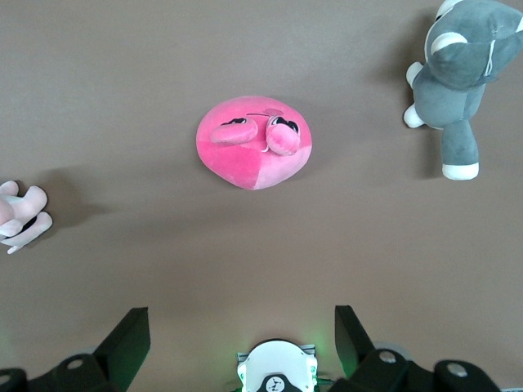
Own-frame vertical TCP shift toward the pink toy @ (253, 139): up
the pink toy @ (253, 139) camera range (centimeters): 43.9
